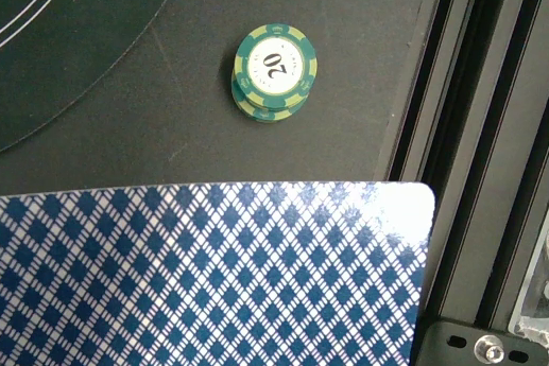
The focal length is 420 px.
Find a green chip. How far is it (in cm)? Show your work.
Pixel: (275, 61)
Endpoints: (267, 107), (284, 24)
Span in the image = √((284 - 267)² + (107 - 24)²) = 85 px
Actual span ≈ 4.0 cm
Distance from the camera = focal length · actual span / span in the image = 420 · 4.0 / 85 = 19.8 cm
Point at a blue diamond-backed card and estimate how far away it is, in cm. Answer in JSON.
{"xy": [200, 331], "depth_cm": 6.9}
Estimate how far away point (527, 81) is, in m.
0.217
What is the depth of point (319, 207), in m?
0.064
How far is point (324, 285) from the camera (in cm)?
6.8
